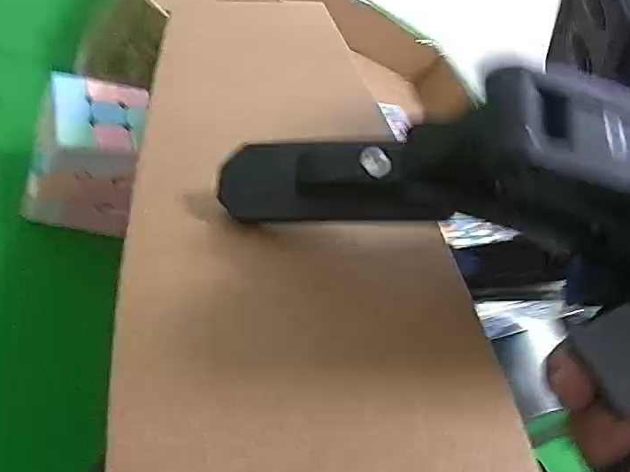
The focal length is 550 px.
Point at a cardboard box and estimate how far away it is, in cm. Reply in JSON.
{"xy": [317, 439], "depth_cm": 9.1}
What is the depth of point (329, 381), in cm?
9.9
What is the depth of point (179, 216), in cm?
12.4
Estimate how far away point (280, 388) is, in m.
0.097
